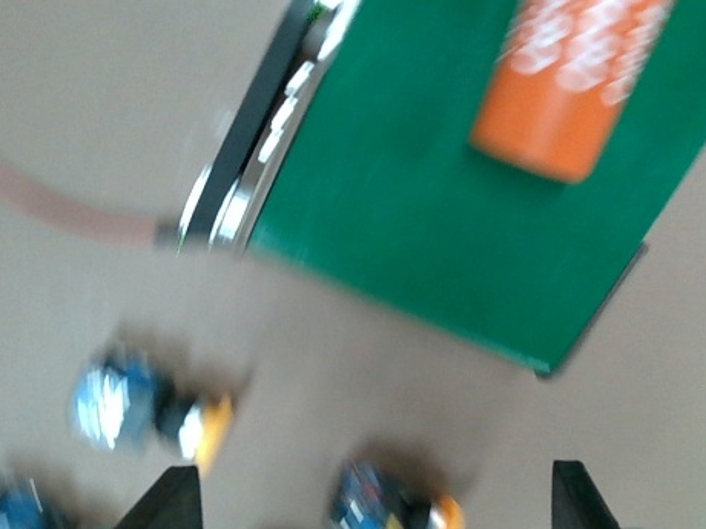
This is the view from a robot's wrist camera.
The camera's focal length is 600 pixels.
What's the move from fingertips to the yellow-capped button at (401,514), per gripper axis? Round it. right: 0 centimeters, down: 11 centimeters and forward: 18 centimeters
